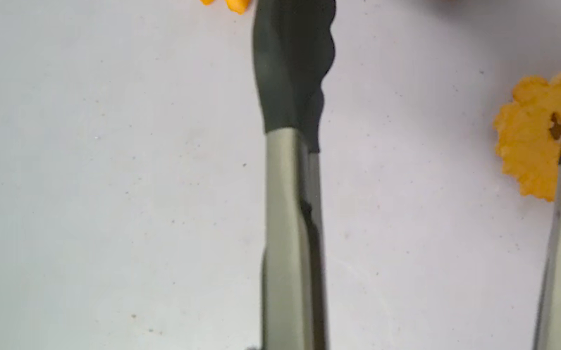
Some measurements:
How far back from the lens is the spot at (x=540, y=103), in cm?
14 centimeters
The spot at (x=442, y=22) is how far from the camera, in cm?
16 centimeters
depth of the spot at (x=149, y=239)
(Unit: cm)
20 centimeters
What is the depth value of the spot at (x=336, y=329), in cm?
18 centimeters
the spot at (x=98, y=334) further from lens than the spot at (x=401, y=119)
Yes
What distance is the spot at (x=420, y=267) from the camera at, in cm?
17 centimeters
